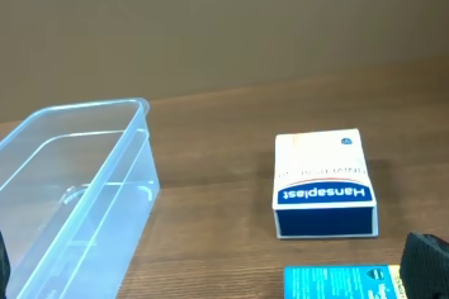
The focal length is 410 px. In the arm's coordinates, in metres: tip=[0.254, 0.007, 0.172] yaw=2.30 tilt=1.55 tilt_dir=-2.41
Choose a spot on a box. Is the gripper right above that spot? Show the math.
Box: pixel (325, 200)
Spot straight below the gripper: below the picture
Error right in the picture ~ 0.058 m
Error up in the picture ~ 0.185 m
Picture right, in the arm's axes = (cos(yaw), sin(yaw)) = (cos(2.30), sin(2.30)) = (-0.666, 0.746)
Picture up, in the arm's axes = (-sin(yaw), cos(yaw)) = (-0.746, -0.666)
Move = error right * picture right + error up * picture up = 0.058 * (-0.666, 0.746) + 0.185 * (-0.746, -0.666) = (-0.177, -0.080) m
Goal = tip + move = (0.254, 0.007) + (-0.177, -0.080) = (0.077, -0.073) m
Length of the move = sqrt((-0.177)**2 + (-0.080)**2) = 0.194 m
Lined up (within 0.02 m)? 0.194 >= 0.02, so no
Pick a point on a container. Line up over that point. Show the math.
Container: pixel (60, 188)
Spot straight below the gripper: below the picture
Error right in the picture ~ -0.204 m
Error up in the picture ~ 0.287 m
Picture right, in the arm's axes = (cos(yaw), sin(yaw)) = (cos(2.30), sin(2.30)) = (-0.666, 0.746)
Picture up, in the arm's axes = (-sin(yaw), cos(yaw)) = (-0.746, -0.666)
Move = error right * picture right + error up * picture up = -0.204 * (-0.666, 0.746) + 0.287 * (-0.746, -0.666) = (-0.078, -0.343) m
Goal = tip + move = (0.254, 0.007) + (-0.078, -0.343) = (0.176, -0.336) m
Length of the move = sqrt((-0.078)**2 + (-0.343)**2) = 0.352 m
Already lined up (within 0.02 m)? 0.352 >= 0.02, so no
